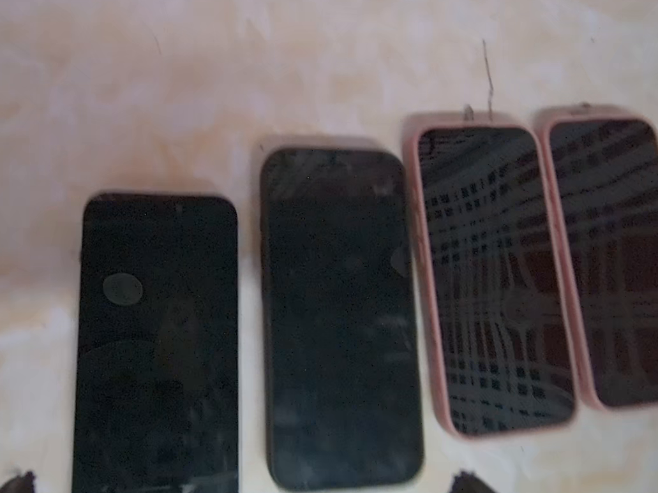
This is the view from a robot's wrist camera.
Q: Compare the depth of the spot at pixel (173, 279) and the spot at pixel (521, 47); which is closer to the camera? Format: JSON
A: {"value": "spot at pixel (173, 279)"}
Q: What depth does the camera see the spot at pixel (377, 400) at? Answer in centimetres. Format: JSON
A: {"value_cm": 21}
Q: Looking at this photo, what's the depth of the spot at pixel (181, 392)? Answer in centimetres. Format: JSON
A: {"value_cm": 18}
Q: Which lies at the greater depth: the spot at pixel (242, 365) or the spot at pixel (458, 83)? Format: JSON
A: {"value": "spot at pixel (458, 83)"}
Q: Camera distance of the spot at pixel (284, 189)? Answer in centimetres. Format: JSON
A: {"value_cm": 21}
